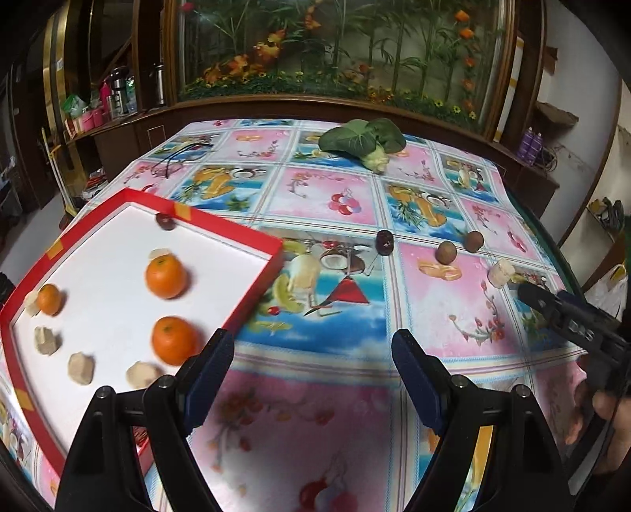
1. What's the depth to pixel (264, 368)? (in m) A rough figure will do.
Around 0.15 meters
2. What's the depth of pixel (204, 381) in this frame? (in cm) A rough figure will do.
Around 8 centimeters
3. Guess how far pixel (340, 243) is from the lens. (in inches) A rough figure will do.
Around 9 inches
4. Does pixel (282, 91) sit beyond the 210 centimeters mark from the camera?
Nope
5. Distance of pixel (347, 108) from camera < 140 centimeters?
Yep
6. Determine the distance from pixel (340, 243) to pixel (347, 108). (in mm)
Around 1042 millimeters
